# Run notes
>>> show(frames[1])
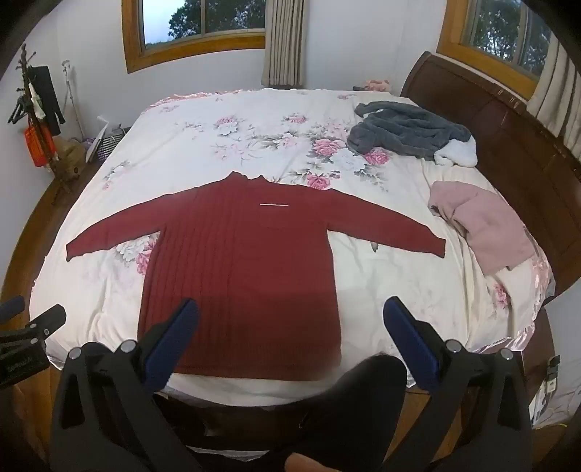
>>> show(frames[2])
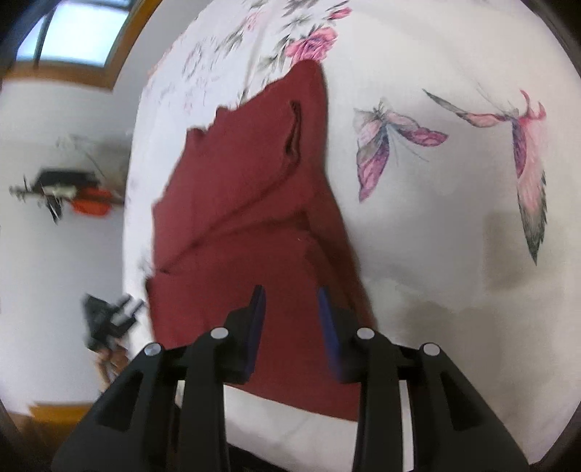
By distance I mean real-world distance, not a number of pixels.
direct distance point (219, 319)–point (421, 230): 27.0cm
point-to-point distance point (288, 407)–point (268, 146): 31.8cm
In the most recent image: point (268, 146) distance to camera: 23.9cm
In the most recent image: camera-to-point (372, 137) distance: 16.1cm
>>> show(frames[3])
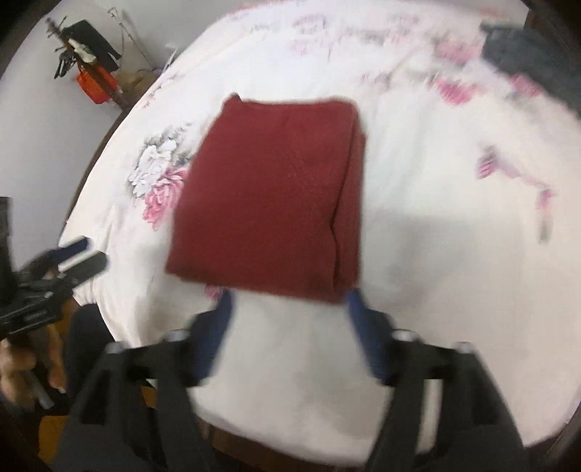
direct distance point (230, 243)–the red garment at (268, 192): 7.1cm
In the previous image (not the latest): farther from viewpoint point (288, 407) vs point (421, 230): point (288, 407)
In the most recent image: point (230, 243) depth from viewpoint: 23.8cm
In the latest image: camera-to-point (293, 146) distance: 25.1cm
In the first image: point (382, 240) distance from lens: 57.8cm
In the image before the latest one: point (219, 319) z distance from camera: 28.4cm
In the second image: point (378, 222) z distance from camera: 15.9cm
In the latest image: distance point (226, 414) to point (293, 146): 35.3cm
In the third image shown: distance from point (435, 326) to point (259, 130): 32.0cm
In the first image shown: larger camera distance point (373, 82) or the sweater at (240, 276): point (373, 82)
